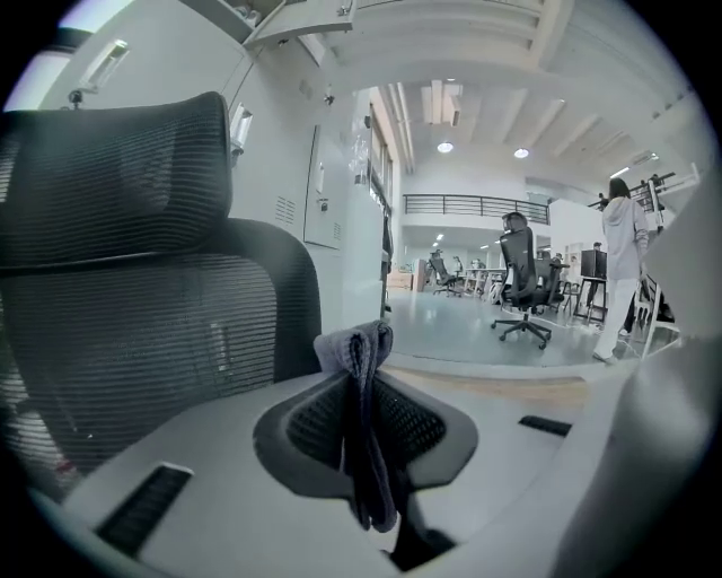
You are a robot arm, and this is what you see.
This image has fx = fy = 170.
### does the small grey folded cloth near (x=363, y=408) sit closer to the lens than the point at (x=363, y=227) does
yes

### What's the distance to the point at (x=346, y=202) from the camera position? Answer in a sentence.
The point at (x=346, y=202) is at a depth of 754 millimeters.

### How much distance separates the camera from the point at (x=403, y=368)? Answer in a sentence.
From where the picture was taken, the point at (x=403, y=368) is about 1218 millimeters away.

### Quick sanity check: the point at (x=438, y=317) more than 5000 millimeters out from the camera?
no

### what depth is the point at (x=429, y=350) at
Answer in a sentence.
The z-distance from the camera to the point at (x=429, y=350) is 1290 millimeters.

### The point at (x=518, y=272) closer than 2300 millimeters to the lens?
yes

